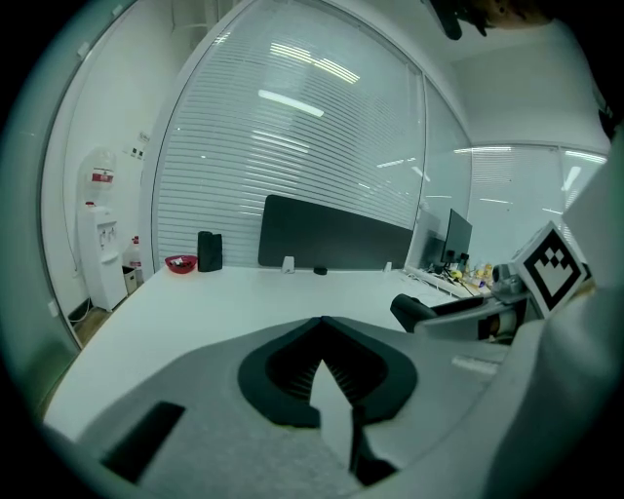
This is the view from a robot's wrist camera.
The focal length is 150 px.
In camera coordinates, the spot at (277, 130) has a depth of 40 cm.
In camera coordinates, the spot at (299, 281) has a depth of 46 cm.
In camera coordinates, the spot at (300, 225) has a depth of 48 cm.
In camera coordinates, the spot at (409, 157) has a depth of 66 cm.
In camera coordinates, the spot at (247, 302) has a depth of 30 cm.
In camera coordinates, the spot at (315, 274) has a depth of 54 cm.
